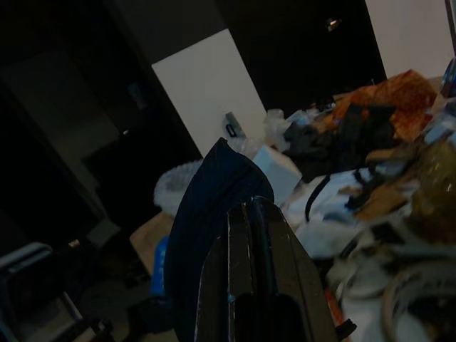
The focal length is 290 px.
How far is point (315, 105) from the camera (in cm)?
80.3
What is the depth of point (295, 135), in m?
0.588
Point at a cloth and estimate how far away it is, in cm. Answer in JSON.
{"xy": [203, 207], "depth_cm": 12.1}
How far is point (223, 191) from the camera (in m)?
0.120
